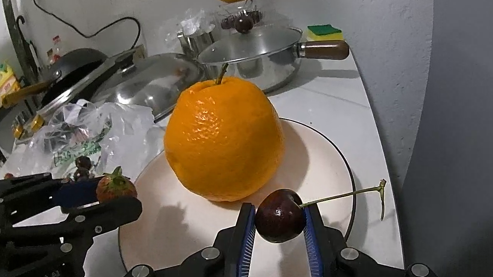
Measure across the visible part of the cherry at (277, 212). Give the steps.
True size ≈ 2.5 cm
Endpoints: (269, 194), (290, 239)
Size in pixels = √((290 - 269)² + (239 - 194)²) = 50 px
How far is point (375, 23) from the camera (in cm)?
50.6
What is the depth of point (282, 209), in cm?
11.0
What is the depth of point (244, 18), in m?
0.31
